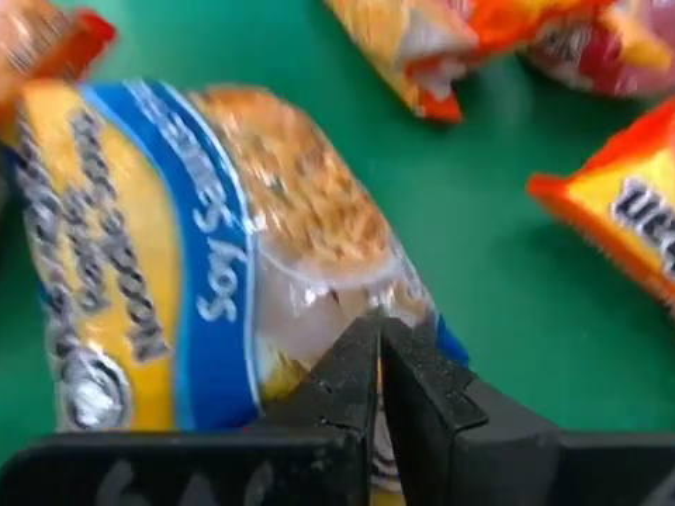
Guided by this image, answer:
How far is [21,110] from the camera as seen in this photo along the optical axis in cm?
13.1

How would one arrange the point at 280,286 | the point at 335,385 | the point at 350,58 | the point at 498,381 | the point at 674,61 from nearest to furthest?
the point at 335,385, the point at 280,286, the point at 498,381, the point at 674,61, the point at 350,58

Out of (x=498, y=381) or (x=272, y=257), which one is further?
(x=498, y=381)

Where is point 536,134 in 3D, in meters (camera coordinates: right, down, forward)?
(0.091, -0.054, 0.208)

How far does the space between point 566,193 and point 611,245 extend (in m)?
0.023

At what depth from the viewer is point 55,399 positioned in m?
0.143

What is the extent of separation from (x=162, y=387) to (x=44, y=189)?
6.5cm

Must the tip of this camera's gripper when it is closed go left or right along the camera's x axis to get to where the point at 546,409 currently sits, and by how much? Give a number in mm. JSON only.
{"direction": "right", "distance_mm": 58}

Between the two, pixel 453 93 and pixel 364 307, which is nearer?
pixel 364 307

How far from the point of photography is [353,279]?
12.4 cm

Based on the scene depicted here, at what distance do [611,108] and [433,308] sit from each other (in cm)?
15.9

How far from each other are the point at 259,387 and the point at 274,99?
8.5cm

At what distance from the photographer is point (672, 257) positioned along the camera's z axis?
5.56 inches

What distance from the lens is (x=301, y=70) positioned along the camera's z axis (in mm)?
223

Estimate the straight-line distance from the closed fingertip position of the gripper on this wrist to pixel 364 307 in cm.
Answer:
1.4

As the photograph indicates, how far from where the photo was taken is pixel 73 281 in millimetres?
119

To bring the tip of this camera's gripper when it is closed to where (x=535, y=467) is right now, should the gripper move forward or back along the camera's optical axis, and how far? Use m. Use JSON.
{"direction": "back", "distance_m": 0.070}

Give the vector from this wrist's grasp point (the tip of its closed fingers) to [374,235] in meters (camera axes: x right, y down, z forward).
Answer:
(0.001, -0.025, 0.022)

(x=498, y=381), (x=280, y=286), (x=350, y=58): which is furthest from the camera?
(x=350, y=58)

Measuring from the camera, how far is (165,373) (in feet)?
0.366

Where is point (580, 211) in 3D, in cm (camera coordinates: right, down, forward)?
(8.3, -1.4, 15.6)

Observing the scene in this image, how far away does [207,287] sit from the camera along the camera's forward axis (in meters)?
0.115

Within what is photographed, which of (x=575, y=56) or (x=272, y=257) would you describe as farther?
(x=575, y=56)

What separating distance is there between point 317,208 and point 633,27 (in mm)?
156

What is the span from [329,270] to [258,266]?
0.019m

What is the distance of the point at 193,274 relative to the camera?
116 millimetres

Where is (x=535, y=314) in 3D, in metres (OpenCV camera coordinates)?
(0.071, 0.022, 0.164)
